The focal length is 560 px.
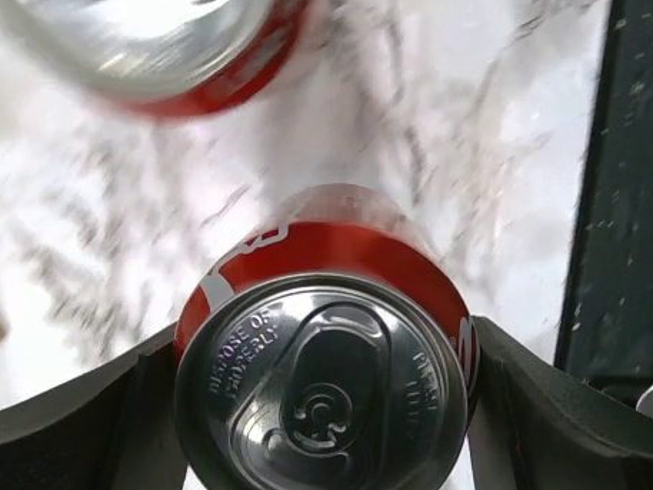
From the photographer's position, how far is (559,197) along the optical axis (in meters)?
0.223

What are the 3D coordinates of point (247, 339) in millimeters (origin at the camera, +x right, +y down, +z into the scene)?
(-14, 17, 104)

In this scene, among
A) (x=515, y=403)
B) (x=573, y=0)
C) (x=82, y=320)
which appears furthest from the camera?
(x=82, y=320)

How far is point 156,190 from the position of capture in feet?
0.760

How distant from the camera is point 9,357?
0.846ft

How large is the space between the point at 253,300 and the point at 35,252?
0.580ft

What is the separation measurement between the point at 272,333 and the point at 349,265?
0.062 ft

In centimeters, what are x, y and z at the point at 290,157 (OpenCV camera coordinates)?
(-1.4, -3.4, 22.5)

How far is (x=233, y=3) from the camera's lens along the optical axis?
0.340ft

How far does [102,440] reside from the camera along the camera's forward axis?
0.294 feet

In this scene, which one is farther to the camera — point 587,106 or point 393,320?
point 587,106

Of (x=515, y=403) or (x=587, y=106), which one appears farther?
(x=587, y=106)

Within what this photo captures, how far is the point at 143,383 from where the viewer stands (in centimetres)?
10.6

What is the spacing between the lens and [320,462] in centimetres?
10.4

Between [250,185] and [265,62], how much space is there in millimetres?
115

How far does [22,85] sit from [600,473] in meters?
0.235

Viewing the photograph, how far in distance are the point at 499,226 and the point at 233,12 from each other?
15.6 cm

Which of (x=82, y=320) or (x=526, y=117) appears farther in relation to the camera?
(x=82, y=320)

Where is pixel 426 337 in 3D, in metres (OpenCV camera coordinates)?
(0.019, 0.017, 0.102)

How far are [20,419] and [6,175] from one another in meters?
0.181

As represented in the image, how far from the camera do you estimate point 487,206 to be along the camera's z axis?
226mm

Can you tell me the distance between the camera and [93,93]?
0.111 metres

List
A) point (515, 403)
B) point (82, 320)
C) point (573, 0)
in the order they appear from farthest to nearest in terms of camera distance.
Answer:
1. point (82, 320)
2. point (573, 0)
3. point (515, 403)
